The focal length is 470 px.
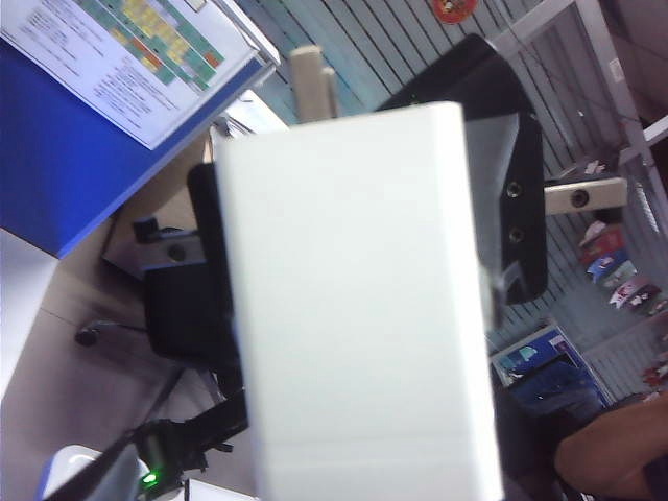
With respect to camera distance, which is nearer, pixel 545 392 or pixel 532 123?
pixel 532 123

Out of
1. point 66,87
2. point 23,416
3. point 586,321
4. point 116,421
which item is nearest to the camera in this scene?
point 66,87

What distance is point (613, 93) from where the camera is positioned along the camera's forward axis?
7.338ft

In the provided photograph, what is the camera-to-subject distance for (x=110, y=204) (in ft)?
2.229

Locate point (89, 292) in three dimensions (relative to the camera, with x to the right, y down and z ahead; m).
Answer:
(-0.909, 0.147, 1.708)

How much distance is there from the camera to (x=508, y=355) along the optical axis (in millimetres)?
3225

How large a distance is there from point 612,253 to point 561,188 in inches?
122.92

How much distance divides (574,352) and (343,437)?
3595mm

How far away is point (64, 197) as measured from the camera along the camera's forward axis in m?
0.661

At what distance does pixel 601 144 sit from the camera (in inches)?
95.40

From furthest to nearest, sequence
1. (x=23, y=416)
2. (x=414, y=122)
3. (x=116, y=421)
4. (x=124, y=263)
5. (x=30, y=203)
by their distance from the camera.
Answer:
(x=124, y=263), (x=116, y=421), (x=23, y=416), (x=30, y=203), (x=414, y=122)

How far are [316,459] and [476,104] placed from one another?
0.185 m

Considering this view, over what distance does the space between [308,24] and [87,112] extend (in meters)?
1.354

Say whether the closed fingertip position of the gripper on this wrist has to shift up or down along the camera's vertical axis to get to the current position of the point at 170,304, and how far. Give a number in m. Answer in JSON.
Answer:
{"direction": "down", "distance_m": 0.112}

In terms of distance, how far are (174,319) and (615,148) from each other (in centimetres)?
229.2

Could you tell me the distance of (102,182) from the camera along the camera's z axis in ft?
2.155

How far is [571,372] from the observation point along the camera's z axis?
255.1cm

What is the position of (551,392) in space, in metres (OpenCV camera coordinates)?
(1.092, 0.740, 2.497)

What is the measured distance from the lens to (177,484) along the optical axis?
56.1 cm

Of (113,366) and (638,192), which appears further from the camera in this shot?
(638,192)

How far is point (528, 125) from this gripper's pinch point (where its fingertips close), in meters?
0.183

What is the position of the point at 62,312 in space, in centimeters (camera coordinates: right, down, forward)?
(-92.5, 20.0, 157.1)

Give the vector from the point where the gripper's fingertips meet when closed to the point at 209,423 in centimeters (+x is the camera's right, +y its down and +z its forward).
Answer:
(-14.4, 15.9, 45.1)

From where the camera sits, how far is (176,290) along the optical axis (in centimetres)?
139.5

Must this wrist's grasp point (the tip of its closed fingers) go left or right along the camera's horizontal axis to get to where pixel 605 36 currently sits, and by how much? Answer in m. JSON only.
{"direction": "right", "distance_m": 1.144}

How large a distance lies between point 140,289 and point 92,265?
0.688 ft

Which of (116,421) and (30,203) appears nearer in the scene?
(30,203)
